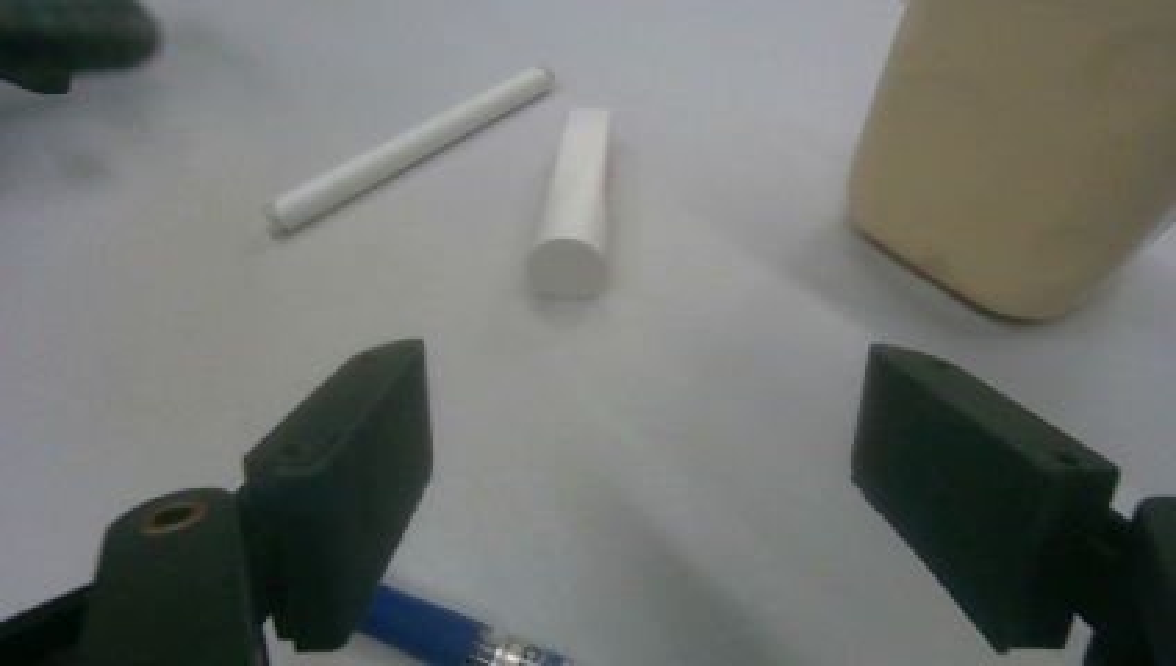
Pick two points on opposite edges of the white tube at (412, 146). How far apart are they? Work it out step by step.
True size ≈ 14.6 cm
Edge pixels: (270, 221), (551, 74)
Size in the image = √((551 - 270)² + (221 - 74)²) = 317 px
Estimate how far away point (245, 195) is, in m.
0.253
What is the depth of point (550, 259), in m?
0.194
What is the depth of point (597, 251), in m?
0.190
